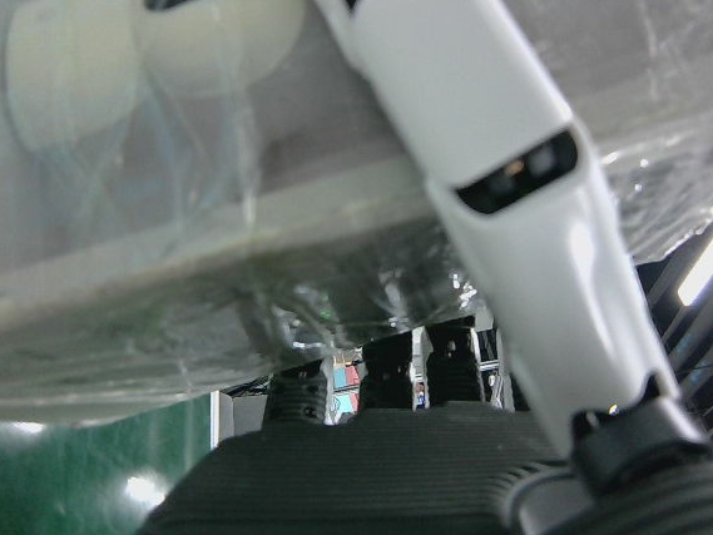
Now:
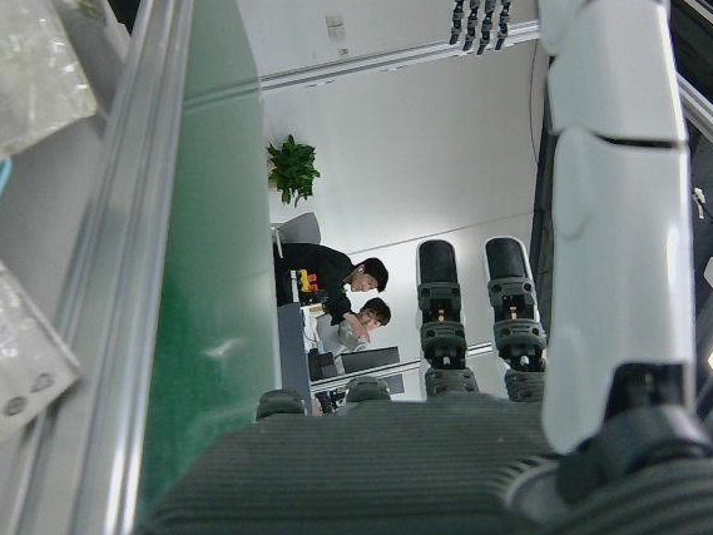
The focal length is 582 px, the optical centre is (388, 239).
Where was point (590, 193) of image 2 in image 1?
moved
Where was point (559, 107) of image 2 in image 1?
moved
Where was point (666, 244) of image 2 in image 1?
moved
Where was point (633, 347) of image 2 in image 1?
moved
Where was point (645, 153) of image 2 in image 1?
moved
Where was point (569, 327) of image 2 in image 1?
on the gripper
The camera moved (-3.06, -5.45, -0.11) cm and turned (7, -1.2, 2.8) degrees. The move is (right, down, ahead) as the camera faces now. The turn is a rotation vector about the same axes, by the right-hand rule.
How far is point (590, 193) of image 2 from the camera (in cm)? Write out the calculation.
Match in image 1: it moved, so can't triangulate
Estimated depth ≈ 9.1 cm
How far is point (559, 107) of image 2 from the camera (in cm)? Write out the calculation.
Match in image 1: it moved, so can't triangulate
Estimated depth ≈ 9.9 cm
